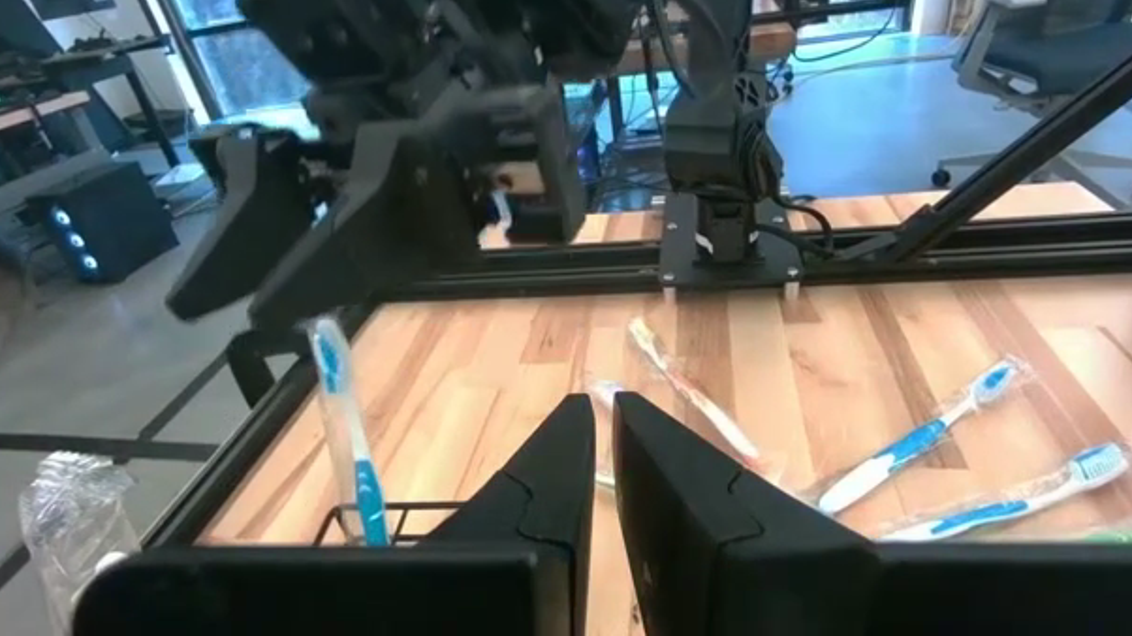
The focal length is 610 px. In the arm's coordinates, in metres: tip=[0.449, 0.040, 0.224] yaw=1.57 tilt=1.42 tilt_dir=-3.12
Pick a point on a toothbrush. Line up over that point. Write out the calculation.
Toothbrush: pixel (1097, 465)
Going straight down, the gripper lands: below the image
Gap right in the image ≈ 0.260 m
Gap up in the image ≈ 0.165 m
Image right, in the arm's axes = (cos(yaw), sin(yaw)) = (cos(1.57), sin(1.57)) = (0.001, 1.000)
Image up, in the arm's axes = (-sin(yaw), cos(yaw)) = (-1.000, 0.001)
Move = gap right × image right + gap up × image up = 0.260 × (0.001, 1.000) + 0.165 × (-1.000, 0.001) = (-0.165, 0.260) m
New position = tip + move = (0.449, 0.040) + (-0.165, 0.260) = (0.284, 0.300) m
Length of the move = √((-0.165)² + 0.260²) = 0.308 m
Already lined up (within 0.02 m)? 0.308 ≥ 0.02, so no
